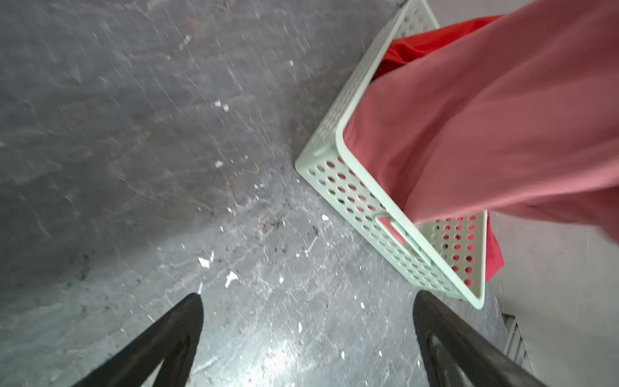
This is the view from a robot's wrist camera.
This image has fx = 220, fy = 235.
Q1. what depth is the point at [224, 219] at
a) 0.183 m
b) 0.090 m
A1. a)

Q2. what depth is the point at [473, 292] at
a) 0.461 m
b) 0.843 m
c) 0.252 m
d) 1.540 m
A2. c)

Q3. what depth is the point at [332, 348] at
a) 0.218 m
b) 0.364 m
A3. a)

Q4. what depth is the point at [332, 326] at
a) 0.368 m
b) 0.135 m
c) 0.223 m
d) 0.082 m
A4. c)

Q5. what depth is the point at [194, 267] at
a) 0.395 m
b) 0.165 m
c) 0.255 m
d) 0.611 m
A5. b)

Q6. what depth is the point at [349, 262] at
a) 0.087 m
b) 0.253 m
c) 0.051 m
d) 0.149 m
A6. b)

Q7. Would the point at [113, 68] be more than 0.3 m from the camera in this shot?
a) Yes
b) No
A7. b)

